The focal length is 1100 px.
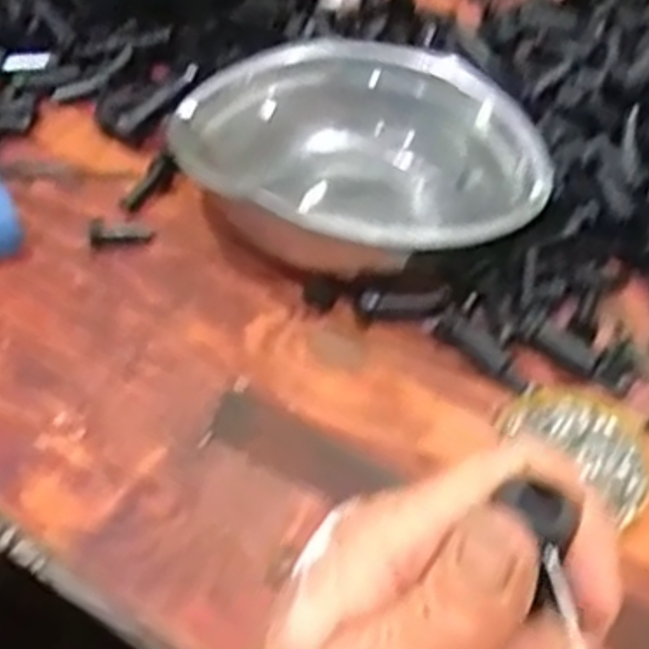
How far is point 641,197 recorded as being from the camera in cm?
65.6

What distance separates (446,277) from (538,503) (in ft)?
1.316

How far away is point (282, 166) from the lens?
70.4 cm

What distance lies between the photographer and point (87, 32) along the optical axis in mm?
755

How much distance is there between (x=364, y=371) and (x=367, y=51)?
0.648 ft

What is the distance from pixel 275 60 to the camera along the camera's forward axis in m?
0.665

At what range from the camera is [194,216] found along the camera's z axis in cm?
68.7

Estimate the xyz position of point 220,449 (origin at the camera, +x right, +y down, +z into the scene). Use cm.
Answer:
(-5.4, 6.4, 57.8)

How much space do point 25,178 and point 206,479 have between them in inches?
9.71

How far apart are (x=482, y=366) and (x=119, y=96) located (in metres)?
0.320

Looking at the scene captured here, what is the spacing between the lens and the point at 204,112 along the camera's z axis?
2.198 ft

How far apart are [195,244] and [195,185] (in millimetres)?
47

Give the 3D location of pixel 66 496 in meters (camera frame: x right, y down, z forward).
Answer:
(-0.127, 0.084, 0.556)

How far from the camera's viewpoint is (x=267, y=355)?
24.45 inches

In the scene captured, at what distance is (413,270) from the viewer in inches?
25.26

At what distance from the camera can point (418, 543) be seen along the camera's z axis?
0.843ft

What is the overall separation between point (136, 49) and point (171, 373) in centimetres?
26.8

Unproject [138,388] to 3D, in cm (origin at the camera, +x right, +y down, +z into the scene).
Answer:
(-9.9, 3.4, 59.8)
